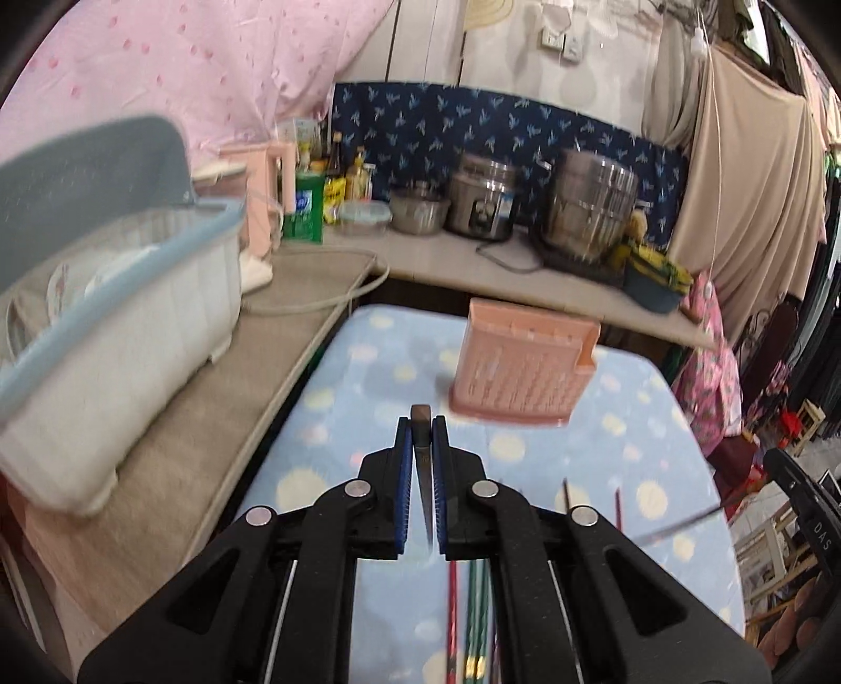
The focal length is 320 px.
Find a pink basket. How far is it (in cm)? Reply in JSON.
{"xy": [526, 366], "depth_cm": 38.0}
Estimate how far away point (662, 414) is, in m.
0.472
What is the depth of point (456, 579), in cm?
25.4
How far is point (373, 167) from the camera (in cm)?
111.7
